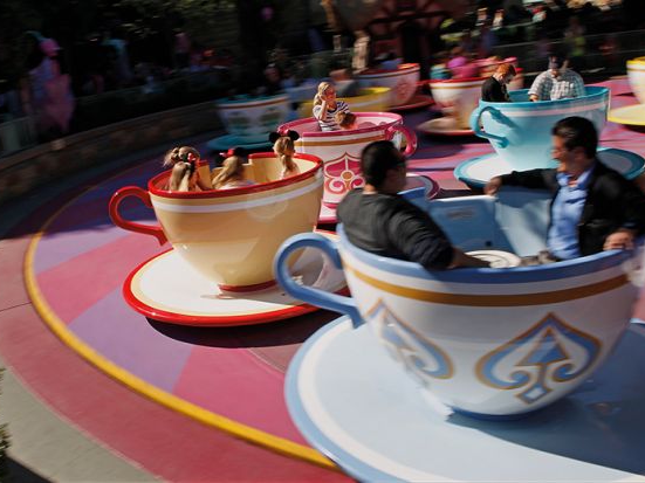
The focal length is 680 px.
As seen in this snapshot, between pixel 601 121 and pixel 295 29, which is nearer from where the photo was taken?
pixel 601 121

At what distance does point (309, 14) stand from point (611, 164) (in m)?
21.1

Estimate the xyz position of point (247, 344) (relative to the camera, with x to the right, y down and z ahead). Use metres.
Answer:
(-0.38, 0.53, 3.51)

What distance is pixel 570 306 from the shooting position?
1.83 meters

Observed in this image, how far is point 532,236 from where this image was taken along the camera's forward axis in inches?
101

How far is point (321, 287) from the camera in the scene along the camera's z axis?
11.8 feet

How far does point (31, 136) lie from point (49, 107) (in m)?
0.92

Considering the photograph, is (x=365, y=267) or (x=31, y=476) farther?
(x=31, y=476)

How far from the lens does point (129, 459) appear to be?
103 inches

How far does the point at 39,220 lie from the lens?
726cm

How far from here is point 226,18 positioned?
77.8ft

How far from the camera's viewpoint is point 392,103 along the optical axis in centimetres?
1168

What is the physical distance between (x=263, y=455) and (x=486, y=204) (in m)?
1.24

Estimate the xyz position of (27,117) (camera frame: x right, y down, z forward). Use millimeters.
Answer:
(-4257, -1791, 9916)

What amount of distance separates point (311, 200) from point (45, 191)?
619 cm

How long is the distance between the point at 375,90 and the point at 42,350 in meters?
6.72

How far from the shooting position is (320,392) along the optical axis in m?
2.36

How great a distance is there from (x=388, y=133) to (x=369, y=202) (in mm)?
3478

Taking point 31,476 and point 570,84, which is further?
point 570,84

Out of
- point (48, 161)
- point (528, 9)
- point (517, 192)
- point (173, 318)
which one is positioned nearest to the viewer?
point (517, 192)

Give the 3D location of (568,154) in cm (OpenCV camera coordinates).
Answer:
(81, -29, 225)

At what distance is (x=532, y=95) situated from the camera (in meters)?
6.33

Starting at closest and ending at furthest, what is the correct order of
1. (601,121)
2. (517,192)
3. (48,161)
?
(517,192) → (601,121) → (48,161)
